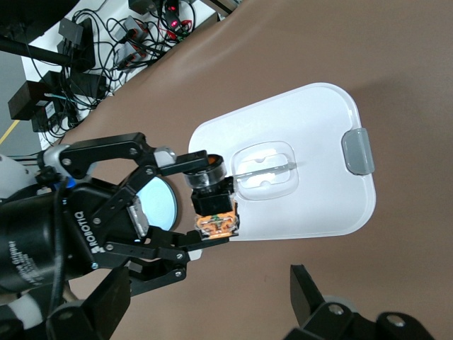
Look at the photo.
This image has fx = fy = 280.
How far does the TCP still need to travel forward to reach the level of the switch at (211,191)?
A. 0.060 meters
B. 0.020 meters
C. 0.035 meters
A.

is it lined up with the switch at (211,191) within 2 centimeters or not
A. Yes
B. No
B.

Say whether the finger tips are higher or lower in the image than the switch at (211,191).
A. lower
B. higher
A.

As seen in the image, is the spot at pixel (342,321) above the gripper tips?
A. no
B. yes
A.

